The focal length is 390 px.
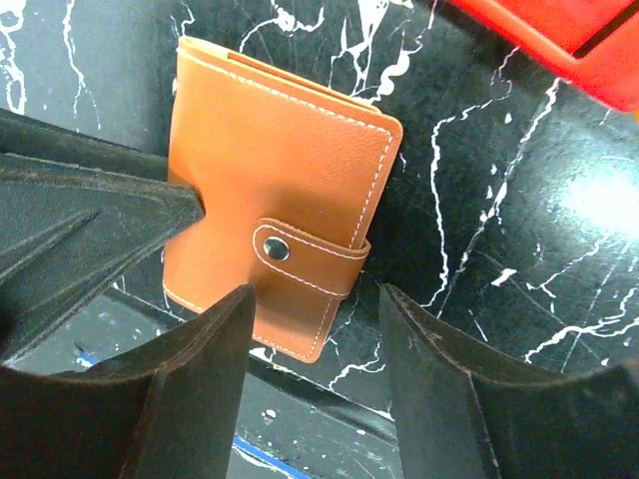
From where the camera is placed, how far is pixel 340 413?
0.200 metres

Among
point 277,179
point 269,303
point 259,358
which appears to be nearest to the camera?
point 277,179

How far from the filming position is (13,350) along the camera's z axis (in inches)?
4.54

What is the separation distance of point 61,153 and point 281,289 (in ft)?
0.293

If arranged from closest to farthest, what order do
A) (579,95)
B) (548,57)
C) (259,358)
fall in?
(548,57), (579,95), (259,358)

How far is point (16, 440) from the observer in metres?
0.038

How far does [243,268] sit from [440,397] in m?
0.094

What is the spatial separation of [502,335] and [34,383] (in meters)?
0.141

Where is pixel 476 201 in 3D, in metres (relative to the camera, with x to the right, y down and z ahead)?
(0.050, -0.013, 0.124)

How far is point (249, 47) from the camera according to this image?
0.129 m

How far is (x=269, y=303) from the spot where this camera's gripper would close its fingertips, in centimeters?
1.9

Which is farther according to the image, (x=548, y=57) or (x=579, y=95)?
(x=579, y=95)

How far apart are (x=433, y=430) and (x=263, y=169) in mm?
90

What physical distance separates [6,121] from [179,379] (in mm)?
109

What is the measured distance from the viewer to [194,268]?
0.161 m

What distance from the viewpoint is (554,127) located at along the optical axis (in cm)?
10.7

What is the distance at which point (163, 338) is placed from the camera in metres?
0.093

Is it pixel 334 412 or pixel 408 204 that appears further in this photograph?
pixel 334 412

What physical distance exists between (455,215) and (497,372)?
0.068 m

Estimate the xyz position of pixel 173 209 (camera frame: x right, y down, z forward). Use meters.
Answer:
(-0.051, -0.012, 0.135)

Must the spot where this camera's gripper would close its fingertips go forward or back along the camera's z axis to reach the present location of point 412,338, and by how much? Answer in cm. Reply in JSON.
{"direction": "back", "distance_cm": 5.2}

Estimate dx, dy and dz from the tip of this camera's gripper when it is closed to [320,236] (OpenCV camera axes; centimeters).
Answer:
(0.2, -2.2, -1.8)

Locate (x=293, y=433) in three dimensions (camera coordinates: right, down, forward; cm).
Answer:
(-1.5, 10.8, 22.1)

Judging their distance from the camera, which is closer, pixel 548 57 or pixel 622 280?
pixel 548 57

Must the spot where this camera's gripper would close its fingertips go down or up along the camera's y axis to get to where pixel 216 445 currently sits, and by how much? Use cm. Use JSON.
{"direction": "down", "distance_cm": 3.0}

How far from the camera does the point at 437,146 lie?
121mm

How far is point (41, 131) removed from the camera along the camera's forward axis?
12.8cm
